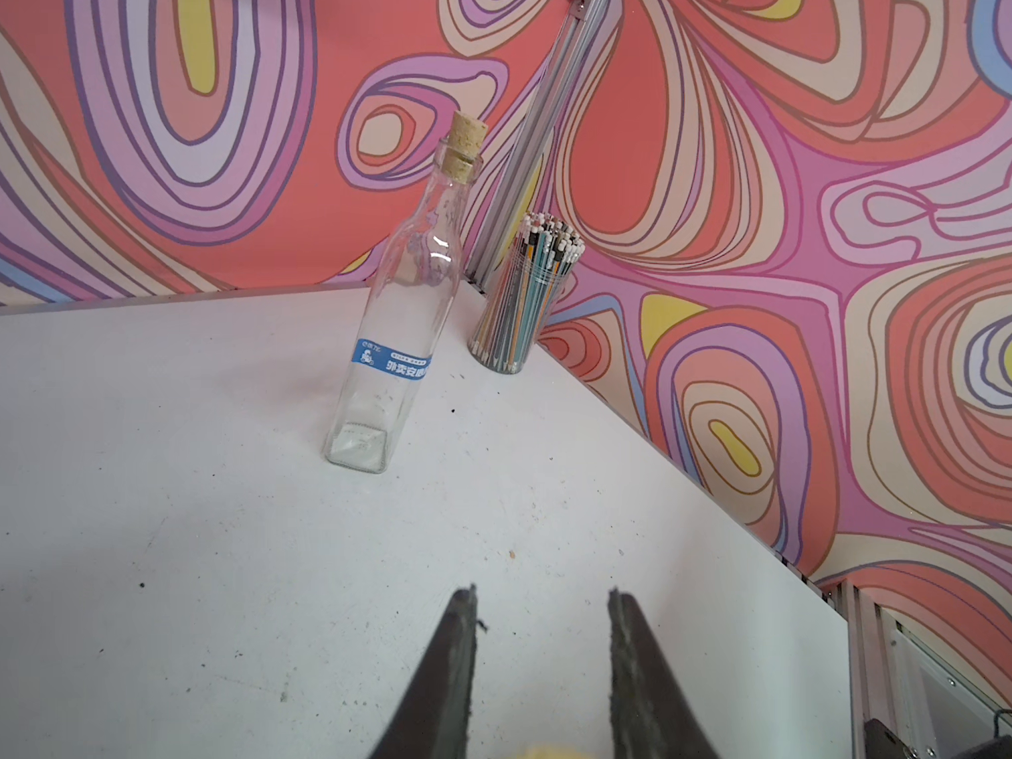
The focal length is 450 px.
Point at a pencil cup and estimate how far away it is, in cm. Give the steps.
Pixel: (517, 308)
Edge pixels: (489, 368), (538, 262)
Size in pixels = sqrt((538 - 489)^2 + (368 - 262)^2) = 117 px
Actual size ≈ 14.8 cm
Depth = focal length * actual size / size in pixels = 450 * 14.8 / 117 = 56.9 cm
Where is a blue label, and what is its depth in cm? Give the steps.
Pixel: (401, 364)
Edge pixels: (355, 350), (426, 371)
Size in pixels = sqrt((426 - 355)^2 + (371 - 350)^2) = 74 px
Actual size ≈ 5.2 cm
Depth = focal length * actual size / size in pixels = 450 * 5.2 / 74 = 31.6 cm
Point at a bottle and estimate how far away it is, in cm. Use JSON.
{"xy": [419, 275], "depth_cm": 30.2}
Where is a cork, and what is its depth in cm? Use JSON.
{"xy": [468, 132], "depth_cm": 27.2}
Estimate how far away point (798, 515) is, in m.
0.63
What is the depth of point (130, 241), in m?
0.42
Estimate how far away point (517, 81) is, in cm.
66.9
